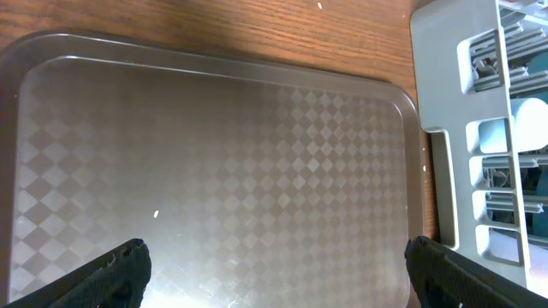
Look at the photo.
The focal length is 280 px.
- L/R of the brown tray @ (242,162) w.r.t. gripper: left
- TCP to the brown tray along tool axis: 16.4 cm
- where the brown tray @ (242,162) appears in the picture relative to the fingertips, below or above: above
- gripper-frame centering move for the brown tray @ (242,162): 3.1 cm to the left / 5.1 cm down
